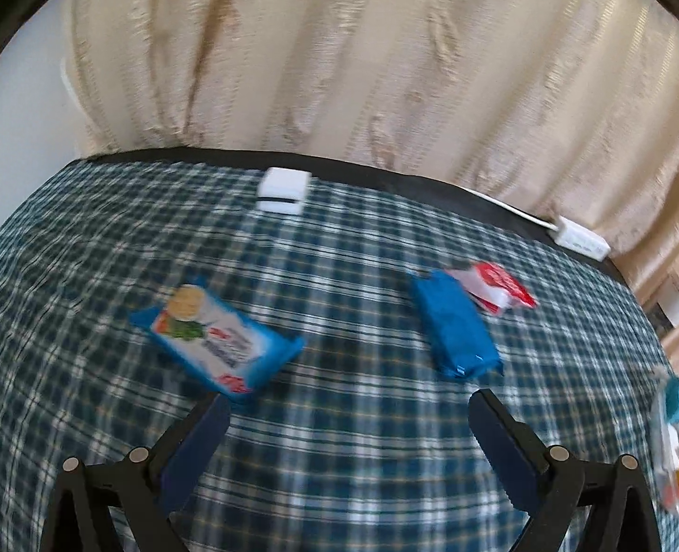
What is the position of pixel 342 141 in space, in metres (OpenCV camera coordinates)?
(0.003, -0.191, 0.381)

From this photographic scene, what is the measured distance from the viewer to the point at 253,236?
25.0 cm

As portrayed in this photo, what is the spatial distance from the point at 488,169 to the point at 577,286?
0.220 m

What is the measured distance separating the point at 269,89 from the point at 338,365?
1.125 ft

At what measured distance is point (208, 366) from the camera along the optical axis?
13.6 centimetres

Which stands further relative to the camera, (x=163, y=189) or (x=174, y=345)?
(x=163, y=189)

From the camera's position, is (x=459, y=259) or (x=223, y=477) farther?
(x=459, y=259)

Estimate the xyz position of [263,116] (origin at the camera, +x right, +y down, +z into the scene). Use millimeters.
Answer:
(-104, -220, 344)

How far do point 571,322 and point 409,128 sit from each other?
324mm

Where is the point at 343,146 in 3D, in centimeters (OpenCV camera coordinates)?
(0.5, -18.6, 38.6)

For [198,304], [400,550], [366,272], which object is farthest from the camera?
[366,272]

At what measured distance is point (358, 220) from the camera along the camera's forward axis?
0.298 meters

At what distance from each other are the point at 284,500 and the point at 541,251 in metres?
0.444

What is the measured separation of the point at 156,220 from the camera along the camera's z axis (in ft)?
0.808

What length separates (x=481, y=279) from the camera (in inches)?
9.16

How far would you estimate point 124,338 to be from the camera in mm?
154

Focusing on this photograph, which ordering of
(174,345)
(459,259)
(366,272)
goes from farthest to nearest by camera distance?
(459,259) > (366,272) > (174,345)

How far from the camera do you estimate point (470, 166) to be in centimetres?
38.3

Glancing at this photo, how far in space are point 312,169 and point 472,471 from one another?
371 mm

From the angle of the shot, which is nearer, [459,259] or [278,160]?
[459,259]

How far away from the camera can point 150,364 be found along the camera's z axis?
0.146m

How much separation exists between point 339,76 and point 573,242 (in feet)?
1.550

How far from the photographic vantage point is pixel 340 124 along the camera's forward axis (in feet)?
1.182
